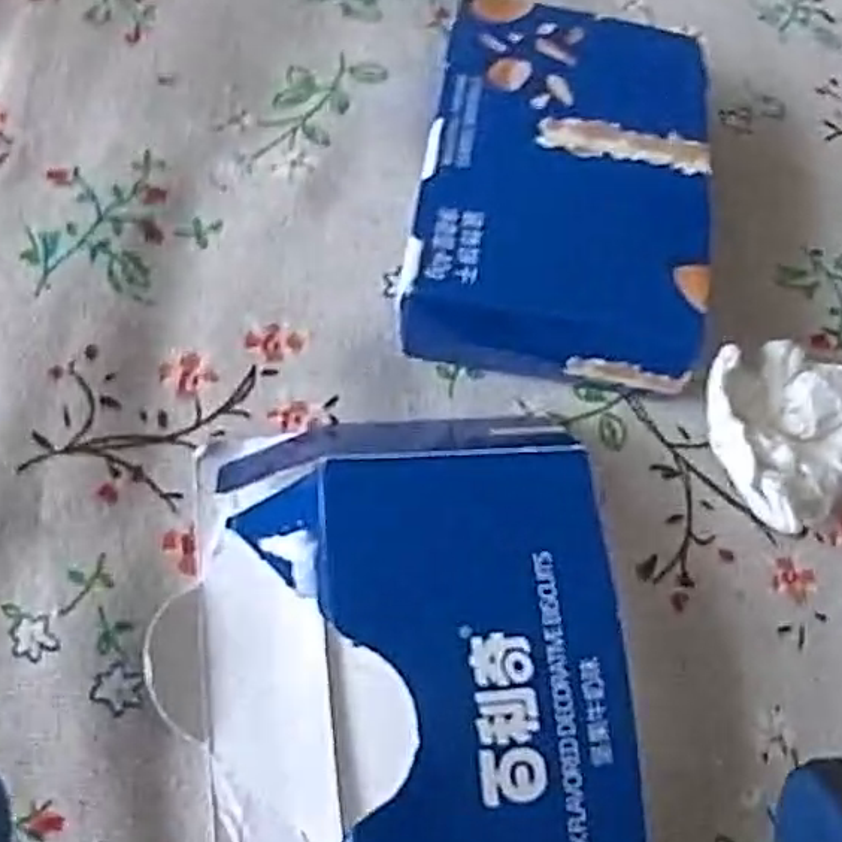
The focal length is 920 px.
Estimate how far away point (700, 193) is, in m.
0.171
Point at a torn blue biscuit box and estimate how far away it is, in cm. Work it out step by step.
Position in the image: (393, 660)
Opposite edges: (191, 737), (627, 680)
Apparent span = √((627 - 191)² + (737 - 680)²) = 440 px
Actual span ≈ 7.5 cm
Distance from the camera = focal length × actual span / apparent span = 920 × 7.5 / 440 = 15.7 cm
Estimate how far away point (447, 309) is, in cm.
16.6
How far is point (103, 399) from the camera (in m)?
0.173
